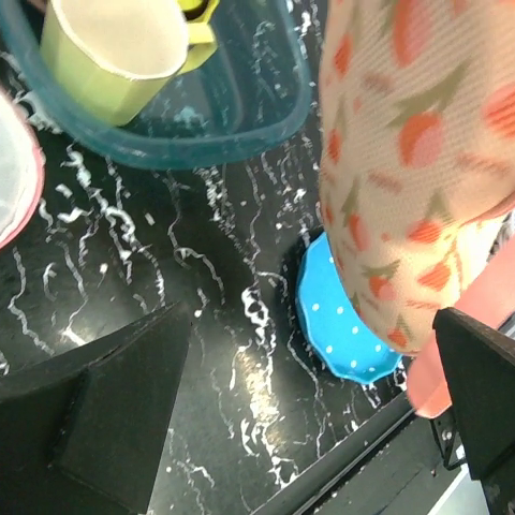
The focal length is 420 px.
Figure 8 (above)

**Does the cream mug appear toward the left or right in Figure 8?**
left

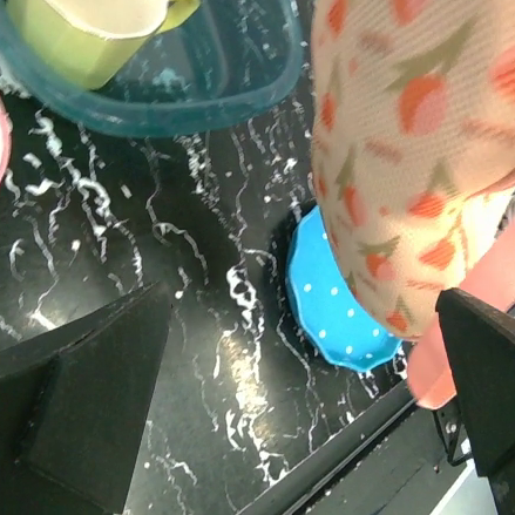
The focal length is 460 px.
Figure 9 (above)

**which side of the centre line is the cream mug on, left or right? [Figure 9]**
left

